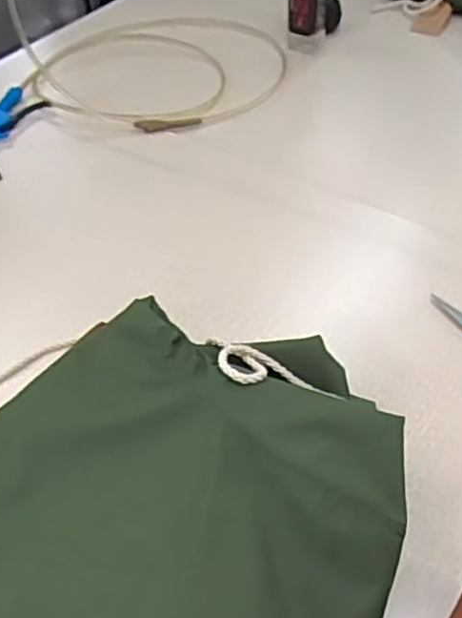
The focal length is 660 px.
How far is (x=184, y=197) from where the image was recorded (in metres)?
1.009

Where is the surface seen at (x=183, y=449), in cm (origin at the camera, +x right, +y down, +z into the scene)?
(-3.8, 11.3, 52.0)

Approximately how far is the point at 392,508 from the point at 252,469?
11.4 centimetres

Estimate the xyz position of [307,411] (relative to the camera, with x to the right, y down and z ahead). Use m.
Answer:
(0.066, 0.089, 0.557)

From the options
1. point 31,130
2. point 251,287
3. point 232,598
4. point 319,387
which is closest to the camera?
point 232,598

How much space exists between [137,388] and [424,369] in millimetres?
341

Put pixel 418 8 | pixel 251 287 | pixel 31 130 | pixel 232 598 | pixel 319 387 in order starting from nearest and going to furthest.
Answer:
pixel 232 598, pixel 319 387, pixel 251 287, pixel 31 130, pixel 418 8

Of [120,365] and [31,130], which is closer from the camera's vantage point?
[120,365]

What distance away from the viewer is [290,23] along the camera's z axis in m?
1.261

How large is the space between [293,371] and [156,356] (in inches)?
5.20

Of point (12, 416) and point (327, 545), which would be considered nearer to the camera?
point (327, 545)

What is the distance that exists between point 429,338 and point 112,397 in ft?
1.295

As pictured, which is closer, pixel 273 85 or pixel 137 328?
pixel 137 328

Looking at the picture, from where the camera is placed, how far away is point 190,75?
4.253ft

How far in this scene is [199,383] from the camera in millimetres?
566

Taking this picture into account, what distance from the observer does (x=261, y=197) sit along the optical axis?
0.965 metres

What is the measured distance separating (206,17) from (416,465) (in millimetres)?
1101

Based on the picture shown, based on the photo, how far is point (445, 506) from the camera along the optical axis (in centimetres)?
60.9

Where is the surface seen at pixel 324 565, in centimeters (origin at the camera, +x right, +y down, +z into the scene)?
(6.8, 18.7, 46.5)

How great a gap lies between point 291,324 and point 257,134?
2.067 ft

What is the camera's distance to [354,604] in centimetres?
45.3

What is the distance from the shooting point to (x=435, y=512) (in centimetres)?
60.6

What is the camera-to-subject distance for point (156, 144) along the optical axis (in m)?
1.069
